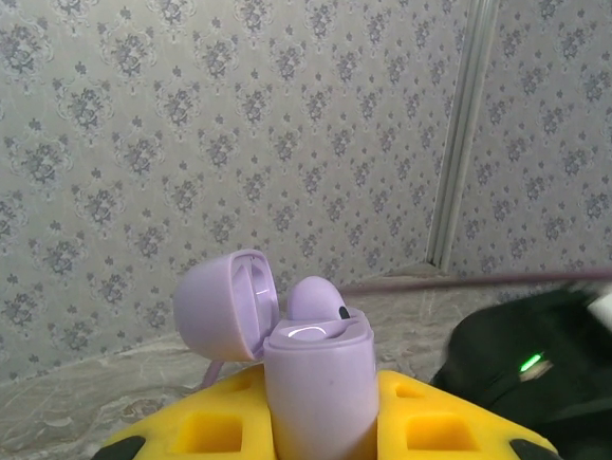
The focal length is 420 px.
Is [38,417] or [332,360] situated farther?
[38,417]

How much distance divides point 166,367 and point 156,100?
0.382 metres

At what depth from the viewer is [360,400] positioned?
0.219ft

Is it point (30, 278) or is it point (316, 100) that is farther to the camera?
point (316, 100)

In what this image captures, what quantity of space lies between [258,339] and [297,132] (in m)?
0.657

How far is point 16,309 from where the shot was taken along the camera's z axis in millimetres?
565

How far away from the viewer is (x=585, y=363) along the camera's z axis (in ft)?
0.474

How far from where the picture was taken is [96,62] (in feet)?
1.720

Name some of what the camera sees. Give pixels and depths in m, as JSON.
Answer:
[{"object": "green light", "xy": [529, 363], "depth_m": 0.154}, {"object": "lavender charging case", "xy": [320, 392], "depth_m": 0.065}, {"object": "lavender earbud", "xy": [315, 298], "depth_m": 0.095}]

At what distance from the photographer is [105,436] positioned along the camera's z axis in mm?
498

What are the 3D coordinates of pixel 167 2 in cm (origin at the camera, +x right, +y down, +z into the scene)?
(-17.8, -29.3, 54.4)

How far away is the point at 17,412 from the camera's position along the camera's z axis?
526 mm

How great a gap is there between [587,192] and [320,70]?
51.9cm

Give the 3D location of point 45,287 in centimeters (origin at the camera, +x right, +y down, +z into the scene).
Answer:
(-35.7, 7.9, 57.5)

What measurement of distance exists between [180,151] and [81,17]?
196mm

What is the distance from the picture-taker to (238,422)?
0.068m

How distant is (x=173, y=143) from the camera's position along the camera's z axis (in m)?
0.606

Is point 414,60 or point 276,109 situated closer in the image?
point 276,109
